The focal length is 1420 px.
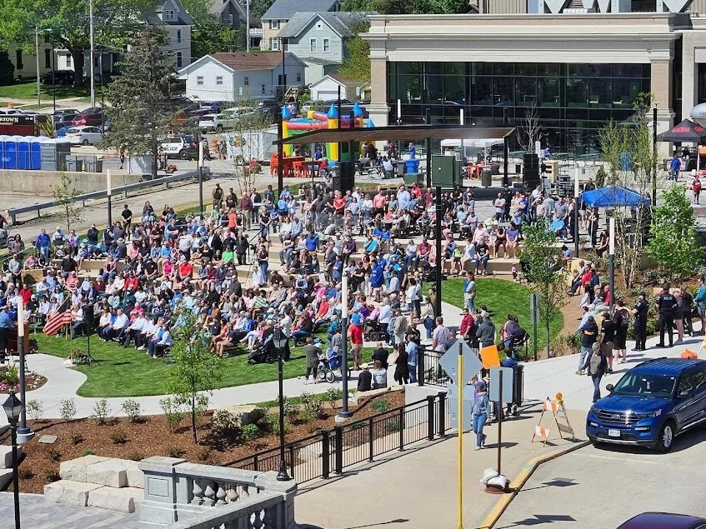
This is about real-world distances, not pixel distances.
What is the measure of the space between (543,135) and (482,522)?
5263 centimetres

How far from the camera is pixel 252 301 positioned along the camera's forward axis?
38302 mm

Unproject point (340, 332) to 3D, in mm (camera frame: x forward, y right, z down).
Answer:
(32670, -288, 1573)

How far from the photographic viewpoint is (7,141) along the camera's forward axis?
76.3 metres

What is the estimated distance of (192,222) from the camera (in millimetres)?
49741

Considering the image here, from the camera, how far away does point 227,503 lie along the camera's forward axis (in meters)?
20.4

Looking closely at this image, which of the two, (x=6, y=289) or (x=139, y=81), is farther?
(x=139, y=81)

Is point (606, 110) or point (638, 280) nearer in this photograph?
point (638, 280)

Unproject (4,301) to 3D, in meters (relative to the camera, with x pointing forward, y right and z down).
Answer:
(44.05, -10.81, 1.16)

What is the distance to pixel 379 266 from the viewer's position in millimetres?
39537

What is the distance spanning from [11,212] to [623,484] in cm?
4430

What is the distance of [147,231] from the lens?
1943 inches

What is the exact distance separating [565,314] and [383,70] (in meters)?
42.0

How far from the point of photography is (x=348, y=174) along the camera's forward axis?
177ft

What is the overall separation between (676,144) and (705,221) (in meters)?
17.4

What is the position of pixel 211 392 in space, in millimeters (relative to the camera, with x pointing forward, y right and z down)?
(30638, -3055, 2767)

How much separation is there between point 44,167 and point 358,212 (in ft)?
107

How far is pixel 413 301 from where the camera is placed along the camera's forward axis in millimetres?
36738

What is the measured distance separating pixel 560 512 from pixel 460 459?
2050 millimetres

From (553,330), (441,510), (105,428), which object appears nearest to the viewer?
(441,510)

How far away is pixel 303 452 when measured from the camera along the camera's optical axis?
25336 millimetres

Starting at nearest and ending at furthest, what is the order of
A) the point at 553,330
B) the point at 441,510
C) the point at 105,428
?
the point at 441,510, the point at 105,428, the point at 553,330

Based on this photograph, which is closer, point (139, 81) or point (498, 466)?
point (498, 466)
